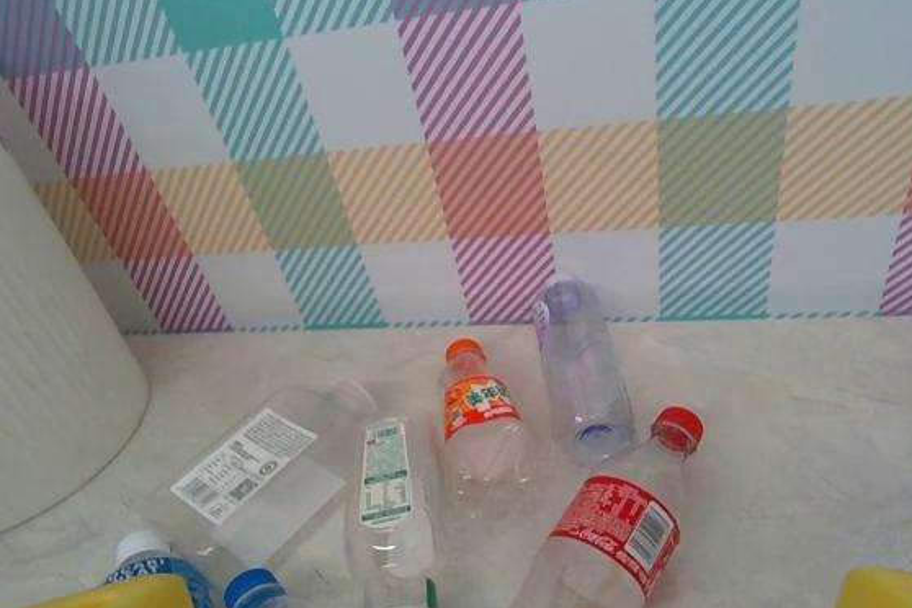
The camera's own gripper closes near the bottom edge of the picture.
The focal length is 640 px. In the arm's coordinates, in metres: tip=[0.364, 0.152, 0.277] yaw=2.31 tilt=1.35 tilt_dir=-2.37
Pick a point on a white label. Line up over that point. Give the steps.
White label: pixel (257, 484)
Going straight down, the gripper lands: below the image
Offset right in the image ≈ -0.196 m
Offset up in the image ≈ 0.221 m
Image right, in the arm's axes = (cos(yaw), sin(yaw)) = (cos(2.31), sin(2.31)) = (-0.674, 0.739)
Image up, in the arm's axes = (-sin(yaw), cos(yaw)) = (-0.739, -0.674)
Move = offset right × image right + offset up × image up = -0.196 × (-0.674, 0.739) + 0.221 × (-0.739, -0.674) = (-0.031, -0.294) m
New position = tip + move = (0.364, 0.152) + (-0.031, -0.294) = (0.333, -0.142) m
Distance to move = √((-0.031)² + (-0.294)²) = 0.296 m
Lined up before the move (within 0.02 m)? 0.296 ≥ 0.02, so no
